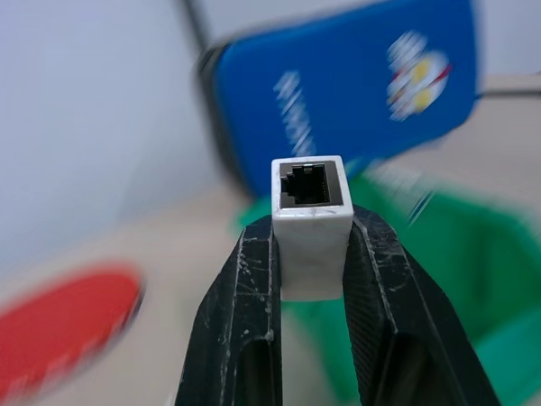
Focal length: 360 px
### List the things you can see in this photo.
A white connector with a square socket held in black gripper fingers, a blue case with a printed design, a green container-like object and a flat red object.

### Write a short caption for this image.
A black gripper holds up a small white connector in front of blurry blue, green and red objects.

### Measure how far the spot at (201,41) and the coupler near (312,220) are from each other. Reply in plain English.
The distance from the spot at (201,41) to the coupler near (312,220) is 66.6 centimeters.

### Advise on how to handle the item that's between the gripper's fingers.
Keep a steady, gentle grip on its sides and leave the socket opening clear so a plug can go in.

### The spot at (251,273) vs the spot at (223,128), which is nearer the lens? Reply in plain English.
Between the spot at (223,128) and the spot at (251,273), the nearer to the camera turns out to be the spot at (251,273).

